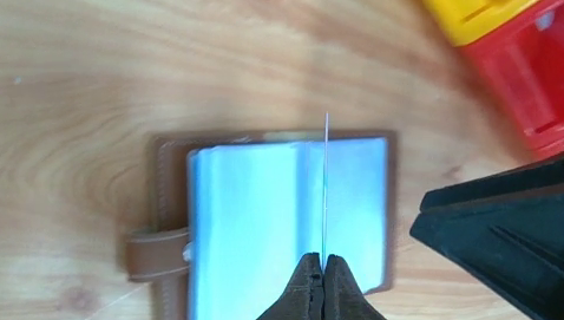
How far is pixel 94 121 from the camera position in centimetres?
21.5

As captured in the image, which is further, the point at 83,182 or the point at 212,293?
the point at 212,293

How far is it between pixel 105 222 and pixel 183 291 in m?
0.05

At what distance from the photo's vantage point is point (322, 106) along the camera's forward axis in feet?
0.94

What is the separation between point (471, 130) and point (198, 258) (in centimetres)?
24.0

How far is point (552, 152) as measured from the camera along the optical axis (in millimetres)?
374

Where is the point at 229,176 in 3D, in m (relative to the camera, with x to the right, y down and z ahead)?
(-0.023, 0.008, 0.236)

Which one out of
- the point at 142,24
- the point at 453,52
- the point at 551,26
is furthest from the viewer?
the point at 551,26

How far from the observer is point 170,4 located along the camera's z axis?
9.06 inches

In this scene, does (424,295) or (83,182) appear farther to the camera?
(424,295)

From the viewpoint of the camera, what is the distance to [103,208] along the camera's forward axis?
0.721 ft

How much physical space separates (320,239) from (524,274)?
0.11 m

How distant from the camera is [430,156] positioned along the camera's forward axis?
34.8cm

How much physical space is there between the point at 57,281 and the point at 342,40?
0.19m

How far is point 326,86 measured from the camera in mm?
286

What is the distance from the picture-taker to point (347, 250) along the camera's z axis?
294 millimetres

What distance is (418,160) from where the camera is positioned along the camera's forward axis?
34.1 cm

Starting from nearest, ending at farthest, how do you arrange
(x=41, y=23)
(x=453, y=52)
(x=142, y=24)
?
1. (x=41, y=23)
2. (x=142, y=24)
3. (x=453, y=52)

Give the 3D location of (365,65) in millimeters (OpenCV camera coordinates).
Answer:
(49, -55, 303)

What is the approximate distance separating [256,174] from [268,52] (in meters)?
0.06

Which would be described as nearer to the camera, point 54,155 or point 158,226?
point 54,155

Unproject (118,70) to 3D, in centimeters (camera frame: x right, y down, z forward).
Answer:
(-6.6, -3.6, 21.9)

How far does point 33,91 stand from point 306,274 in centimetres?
13.7
